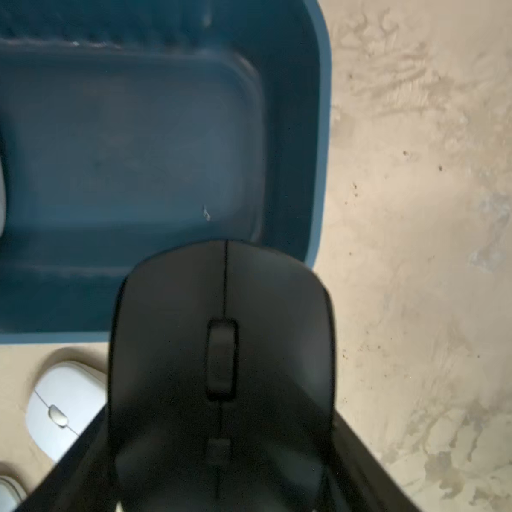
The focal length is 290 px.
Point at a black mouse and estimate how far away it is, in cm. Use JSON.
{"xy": [240, 365], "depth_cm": 6.8}
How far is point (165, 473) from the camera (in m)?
0.068
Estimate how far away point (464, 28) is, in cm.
18.4
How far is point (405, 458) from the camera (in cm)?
23.8
